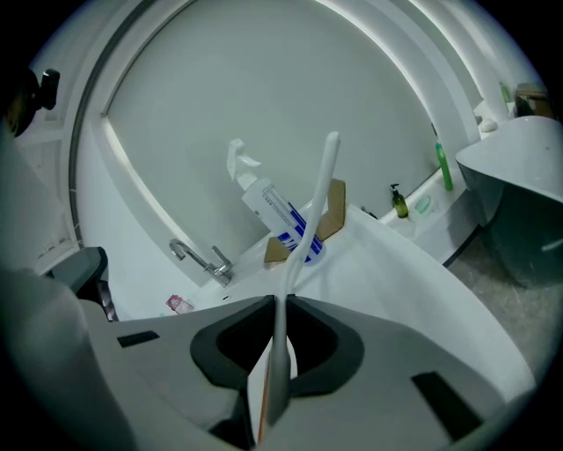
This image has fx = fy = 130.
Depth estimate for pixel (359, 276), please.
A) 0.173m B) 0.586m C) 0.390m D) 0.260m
A)
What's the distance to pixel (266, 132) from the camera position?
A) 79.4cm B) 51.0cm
B)
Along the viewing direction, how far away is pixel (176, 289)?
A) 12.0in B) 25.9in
B)
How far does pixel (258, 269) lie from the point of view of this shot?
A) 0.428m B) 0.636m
A)
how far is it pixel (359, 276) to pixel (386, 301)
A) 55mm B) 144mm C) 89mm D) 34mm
A)
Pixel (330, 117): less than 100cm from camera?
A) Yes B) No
A)
